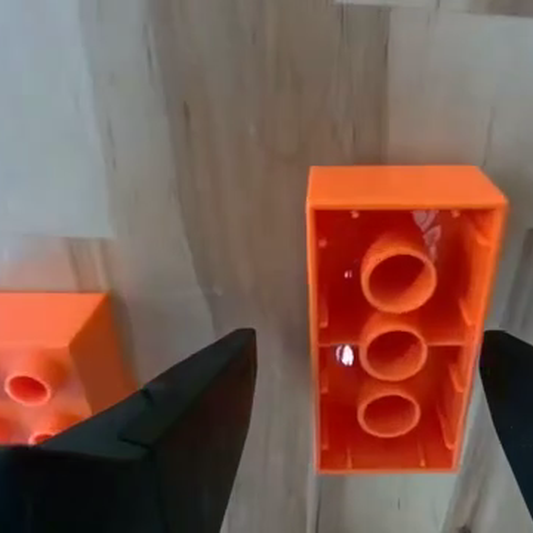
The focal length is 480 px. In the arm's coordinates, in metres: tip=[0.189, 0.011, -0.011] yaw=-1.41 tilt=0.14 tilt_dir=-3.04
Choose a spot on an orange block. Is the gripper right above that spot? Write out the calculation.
Orange block: pixel (403, 341)
Spot straight below the gripper: (378, 354)
Gap right in the picture ≈ 0.003 m
Gap up in the picture ≈ 0.013 m
Picture right, in the arm's axes = (cos(yaw), sin(yaw)) = (cos(-1.41), sin(-1.41)) = (0.160, -0.987)
Picture up, in the arm's axes = (-sin(yaw), cos(yaw)) = (0.987, 0.160)
Move = gap right * picture right + gap up * picture up = 0.003 * (0.160, -0.987) + 0.013 * (0.987, 0.160) = (0.013, -0.001) m
New position = tip + move = (0.189, 0.011) + (0.013, -0.001) = (0.202, 0.010) m
Distance to move = sqrt(0.013^2 + (-0.001)^2) = 0.013 m
Lined up (within 0.02 m)? 0.013 < 0.02, so yes
